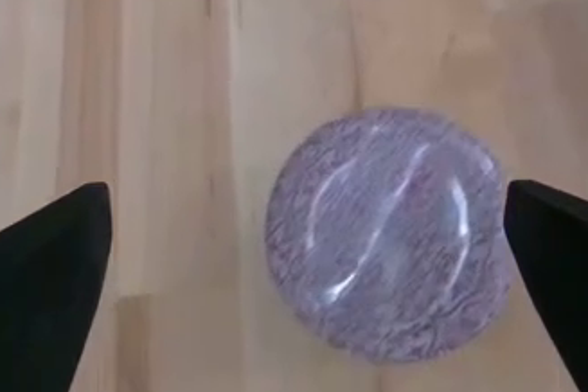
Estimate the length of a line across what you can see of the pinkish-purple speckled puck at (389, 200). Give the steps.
Real size ~ 6.1 cm
Edges: (389, 108), (389, 360)
Size in pixels = 360 - 108 = 252 px
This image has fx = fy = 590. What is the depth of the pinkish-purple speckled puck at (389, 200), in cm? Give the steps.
Distance = focal length * real size / size in pixels = 590 * 6.1 / 252 = 14.3 cm
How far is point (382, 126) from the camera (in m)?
0.152
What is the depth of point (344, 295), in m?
0.140
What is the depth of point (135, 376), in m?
0.189
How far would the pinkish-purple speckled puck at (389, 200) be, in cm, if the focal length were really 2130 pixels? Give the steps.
Distance = focal length * real size / size in pixels = 2130 * 6.1 / 252 = 51.6 cm
